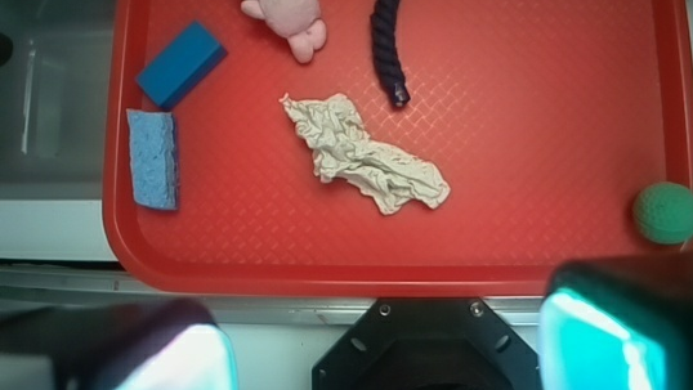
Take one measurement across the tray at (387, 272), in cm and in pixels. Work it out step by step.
Physical span ≈ 40.7 cm
Edges: (111, 85), (692, 85)
Apparent span = 692 − 111 = 581 px
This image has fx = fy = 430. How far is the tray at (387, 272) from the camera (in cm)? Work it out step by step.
Depth = focal length × physical span / apparent span = 430 × 40.7 / 581 = 30.1 cm
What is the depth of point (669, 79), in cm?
29.8
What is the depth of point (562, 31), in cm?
30.6
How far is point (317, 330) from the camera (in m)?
0.289
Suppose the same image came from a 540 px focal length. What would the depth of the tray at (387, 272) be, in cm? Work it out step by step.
Depth = focal length × physical span / apparent span = 540 × 40.7 / 581 = 37.8 cm
